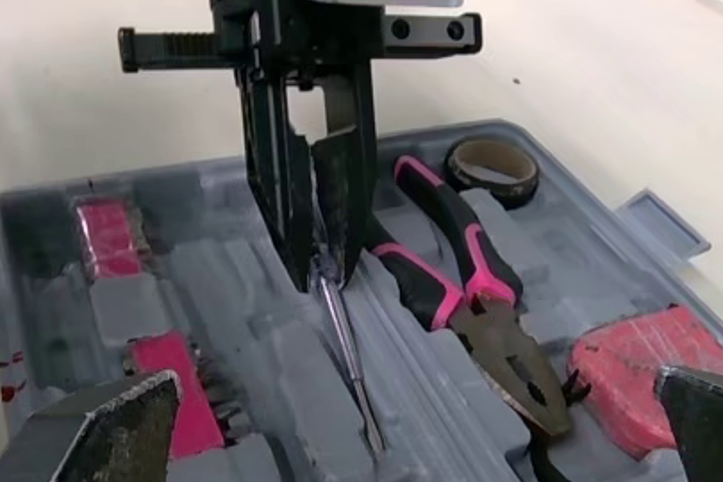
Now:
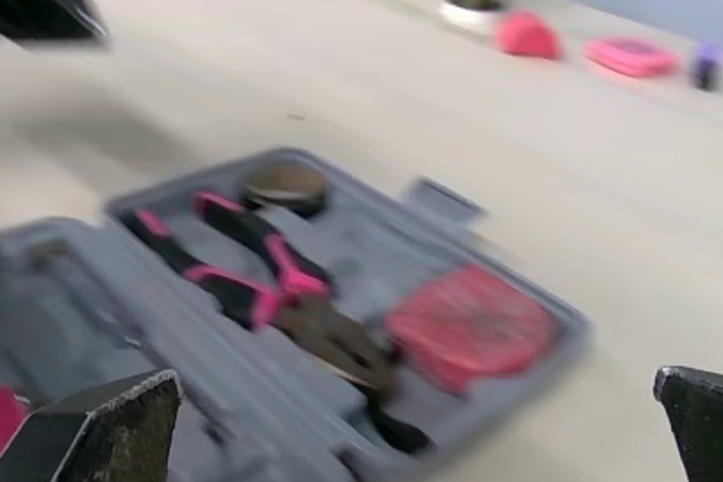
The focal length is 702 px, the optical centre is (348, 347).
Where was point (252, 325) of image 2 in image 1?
[430, 324]
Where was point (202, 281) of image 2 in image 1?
[387, 259]
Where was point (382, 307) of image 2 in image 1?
[572, 334]
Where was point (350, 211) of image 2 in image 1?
[558, 210]
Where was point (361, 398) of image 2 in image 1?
[527, 436]
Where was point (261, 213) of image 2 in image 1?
[463, 194]
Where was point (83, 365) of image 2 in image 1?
[254, 324]
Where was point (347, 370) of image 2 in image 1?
[518, 400]
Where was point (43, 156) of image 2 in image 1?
hidden
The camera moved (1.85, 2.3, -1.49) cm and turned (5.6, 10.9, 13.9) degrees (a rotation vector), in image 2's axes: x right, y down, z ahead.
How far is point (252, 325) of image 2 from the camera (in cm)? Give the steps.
In image 1: (430, 324)
Lens distortion: small
Corrected for the turn = (430, 324) rotated by (-5.6, -10.9, -13.9) degrees = (298, 389)
Disparity in y = 389 - 325 = 64 px
Pixels from centre = 389 - 347 = 42 px
Depth = (focal length · move down - pixels from centre · move ahead) / disparity = (702 · 2.3 - 42 · (-1.49)) / 64 = (1614.6 - (-62.58)) / 64 = 1677.18 / 64 = 26.2 cm
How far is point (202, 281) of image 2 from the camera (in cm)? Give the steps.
In image 1: (387, 259)
Lens distortion: small
Corrected for the turn = (387, 259) rotated by (-5.6, -10.9, -13.9) degrees = (240, 337)
Disparity in y = 337 - 281 = 56 px
Pixels from centre = 337 - 347 = -10 px
Depth = (focal length · move down - pixels from centre · move ahead) / disparity = (702 · 2.3 - (-10) · (-1.49)) / 56 = (1614.6 - 14.9) / 56 = 1599.7 / 56 = 28.6 cm
